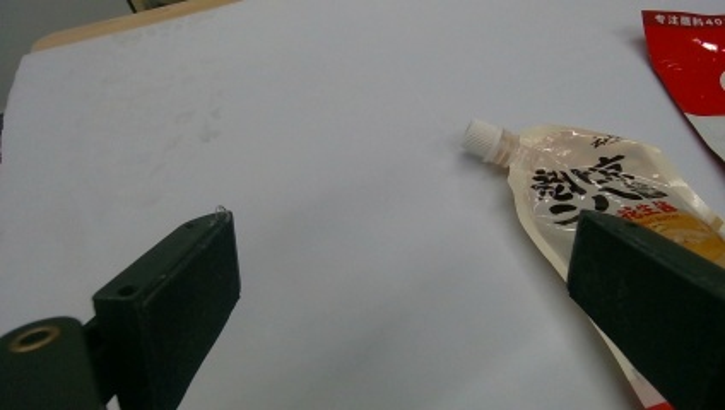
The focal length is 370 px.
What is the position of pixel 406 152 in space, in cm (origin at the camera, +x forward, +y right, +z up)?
(21.7, 2.5, 3.0)

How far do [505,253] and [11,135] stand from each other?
31.4 centimetres

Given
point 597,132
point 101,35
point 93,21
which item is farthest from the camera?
point 93,21

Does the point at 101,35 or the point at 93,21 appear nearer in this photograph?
the point at 101,35

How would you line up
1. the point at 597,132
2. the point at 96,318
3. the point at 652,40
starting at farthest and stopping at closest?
the point at 652,40 > the point at 597,132 > the point at 96,318

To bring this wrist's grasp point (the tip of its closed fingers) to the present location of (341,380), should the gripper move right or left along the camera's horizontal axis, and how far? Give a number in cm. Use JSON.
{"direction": "left", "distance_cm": 1.8}

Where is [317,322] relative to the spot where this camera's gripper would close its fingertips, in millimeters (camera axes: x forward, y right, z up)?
(43, -29, -42)

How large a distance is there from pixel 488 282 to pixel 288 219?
0.332 feet

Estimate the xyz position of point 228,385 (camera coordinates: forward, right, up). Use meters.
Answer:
(0.143, -0.052, -0.070)

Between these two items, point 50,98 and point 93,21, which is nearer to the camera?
point 50,98

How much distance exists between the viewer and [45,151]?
232 millimetres

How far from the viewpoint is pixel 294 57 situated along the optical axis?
0.287 metres

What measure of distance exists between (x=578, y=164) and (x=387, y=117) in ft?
0.371

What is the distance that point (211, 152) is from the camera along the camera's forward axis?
0.737 ft

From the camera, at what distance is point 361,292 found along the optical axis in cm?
16.4

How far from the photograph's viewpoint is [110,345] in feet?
0.198

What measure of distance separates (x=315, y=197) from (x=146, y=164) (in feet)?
0.356

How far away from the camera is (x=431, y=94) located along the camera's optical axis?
0.817 feet

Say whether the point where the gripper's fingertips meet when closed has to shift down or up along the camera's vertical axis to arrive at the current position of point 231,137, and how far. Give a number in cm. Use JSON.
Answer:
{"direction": "up", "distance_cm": 5.0}

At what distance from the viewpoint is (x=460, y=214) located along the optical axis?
18.7 cm

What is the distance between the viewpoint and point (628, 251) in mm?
76

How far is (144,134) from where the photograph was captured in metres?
0.238

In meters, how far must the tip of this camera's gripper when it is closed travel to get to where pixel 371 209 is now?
0.079

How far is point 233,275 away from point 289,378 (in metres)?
0.072

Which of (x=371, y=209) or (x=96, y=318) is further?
(x=371, y=209)

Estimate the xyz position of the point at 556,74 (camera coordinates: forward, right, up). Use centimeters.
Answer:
(25.7, 13.5, 9.1)

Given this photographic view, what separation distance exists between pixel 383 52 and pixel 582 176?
6.68 inches
